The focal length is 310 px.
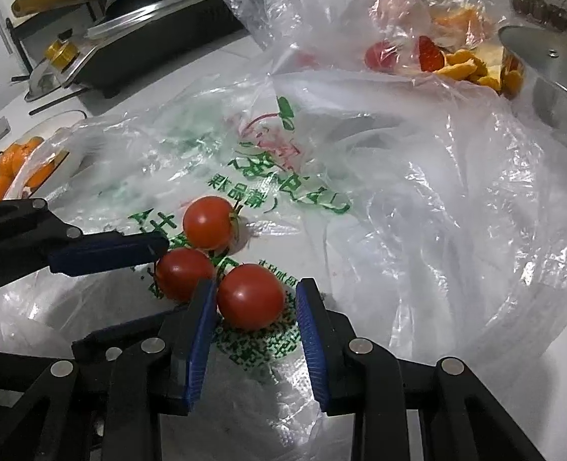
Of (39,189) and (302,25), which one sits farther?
(302,25)

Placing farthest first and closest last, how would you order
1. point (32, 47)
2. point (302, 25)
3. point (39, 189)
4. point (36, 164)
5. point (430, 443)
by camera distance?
point (32, 47) > point (302, 25) > point (39, 189) > point (36, 164) > point (430, 443)

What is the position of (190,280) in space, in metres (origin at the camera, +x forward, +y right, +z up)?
(0.131, -0.041, -0.023)

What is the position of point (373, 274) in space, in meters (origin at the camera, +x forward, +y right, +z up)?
(0.136, 0.041, -0.020)

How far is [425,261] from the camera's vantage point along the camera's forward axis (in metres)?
0.130

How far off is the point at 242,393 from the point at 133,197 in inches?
6.00

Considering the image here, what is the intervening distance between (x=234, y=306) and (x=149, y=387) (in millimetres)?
56

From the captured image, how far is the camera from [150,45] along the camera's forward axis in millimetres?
317

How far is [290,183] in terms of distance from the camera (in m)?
0.182

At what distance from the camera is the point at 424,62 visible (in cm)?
20.6

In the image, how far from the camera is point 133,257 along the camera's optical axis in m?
0.134

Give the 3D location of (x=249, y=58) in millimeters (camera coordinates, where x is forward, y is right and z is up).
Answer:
(324, -37, 202)

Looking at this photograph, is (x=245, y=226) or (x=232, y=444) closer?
(x=232, y=444)

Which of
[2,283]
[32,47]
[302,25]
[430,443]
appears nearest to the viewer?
[430,443]

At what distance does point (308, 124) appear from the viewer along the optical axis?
0.532 feet

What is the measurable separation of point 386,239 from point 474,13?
10.72 inches

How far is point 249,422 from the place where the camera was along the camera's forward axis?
0.350ft

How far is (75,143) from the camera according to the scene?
0.176 metres

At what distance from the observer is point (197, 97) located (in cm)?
20.7

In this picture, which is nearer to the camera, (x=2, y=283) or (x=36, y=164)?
(x=2, y=283)

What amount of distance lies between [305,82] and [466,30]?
213 mm

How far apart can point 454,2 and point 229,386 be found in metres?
0.365

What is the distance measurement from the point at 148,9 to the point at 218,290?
385 mm
